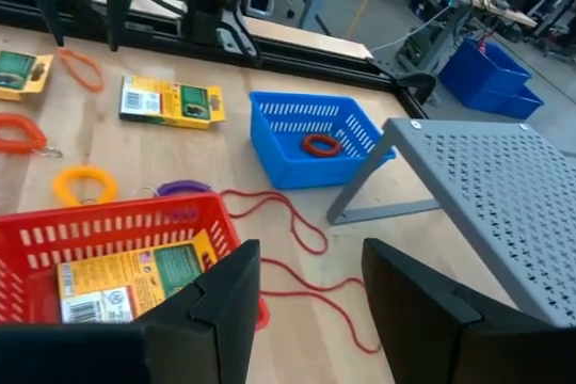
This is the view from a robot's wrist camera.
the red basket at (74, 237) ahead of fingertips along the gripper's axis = 11.8cm
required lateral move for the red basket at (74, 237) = left
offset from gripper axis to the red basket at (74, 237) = left by 15.3cm, down by 5.8cm
